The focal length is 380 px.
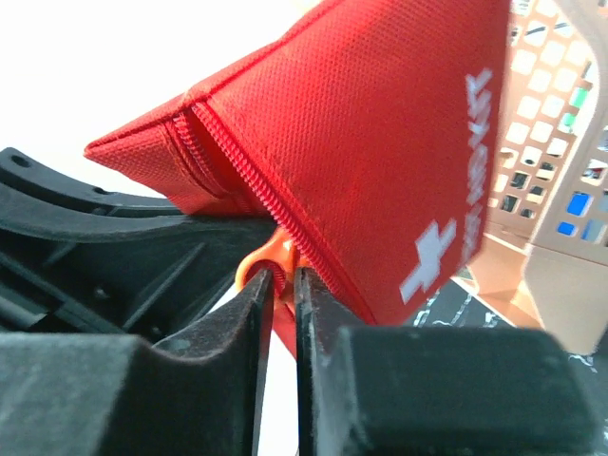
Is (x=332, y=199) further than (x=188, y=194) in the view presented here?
No

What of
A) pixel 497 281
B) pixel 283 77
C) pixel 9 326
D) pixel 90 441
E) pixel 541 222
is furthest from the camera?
pixel 497 281

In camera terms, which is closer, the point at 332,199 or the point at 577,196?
the point at 332,199

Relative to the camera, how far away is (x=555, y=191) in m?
0.227

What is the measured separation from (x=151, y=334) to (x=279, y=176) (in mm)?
110

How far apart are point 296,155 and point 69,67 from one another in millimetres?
580

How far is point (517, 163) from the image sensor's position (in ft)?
1.006

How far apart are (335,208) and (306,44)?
0.043m

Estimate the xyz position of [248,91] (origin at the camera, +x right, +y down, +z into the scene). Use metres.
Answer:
(-0.014, -0.035, 0.093)

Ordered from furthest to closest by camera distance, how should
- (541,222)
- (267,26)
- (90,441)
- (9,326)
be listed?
(267,26)
(541,222)
(9,326)
(90,441)

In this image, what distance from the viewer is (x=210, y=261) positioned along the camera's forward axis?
0.168 meters

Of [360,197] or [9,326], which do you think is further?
[9,326]

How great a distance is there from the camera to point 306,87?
0.093 meters

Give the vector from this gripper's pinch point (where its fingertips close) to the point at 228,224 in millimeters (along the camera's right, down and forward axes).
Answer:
(-25, -20, 13)

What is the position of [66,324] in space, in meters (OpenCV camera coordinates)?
(-0.093, 0.036, 0.144)

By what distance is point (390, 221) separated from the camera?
0.117m

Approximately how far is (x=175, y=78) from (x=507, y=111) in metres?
0.431

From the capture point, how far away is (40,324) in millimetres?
138

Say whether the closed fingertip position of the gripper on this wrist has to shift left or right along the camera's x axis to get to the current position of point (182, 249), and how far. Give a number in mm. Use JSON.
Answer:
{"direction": "left", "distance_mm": 45}

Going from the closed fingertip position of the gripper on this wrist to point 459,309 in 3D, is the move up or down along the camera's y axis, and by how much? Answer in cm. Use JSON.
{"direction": "down", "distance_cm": 7.0}

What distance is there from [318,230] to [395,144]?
33 mm

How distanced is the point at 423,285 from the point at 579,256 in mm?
166

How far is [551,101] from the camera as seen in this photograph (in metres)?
0.295

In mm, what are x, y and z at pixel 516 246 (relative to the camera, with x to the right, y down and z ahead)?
(144, 10, 252)

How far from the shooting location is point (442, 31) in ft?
0.336

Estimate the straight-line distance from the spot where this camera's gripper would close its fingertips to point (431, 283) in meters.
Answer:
0.059

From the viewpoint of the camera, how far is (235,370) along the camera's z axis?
0.213 feet
